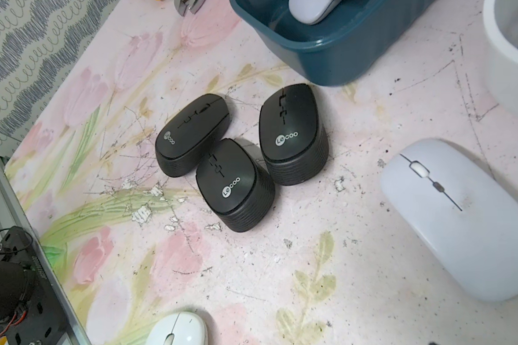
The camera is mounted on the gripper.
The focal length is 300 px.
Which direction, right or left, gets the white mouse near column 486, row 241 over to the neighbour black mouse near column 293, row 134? left
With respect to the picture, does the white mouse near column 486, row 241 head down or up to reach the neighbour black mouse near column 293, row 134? up
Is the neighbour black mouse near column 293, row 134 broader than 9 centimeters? No.
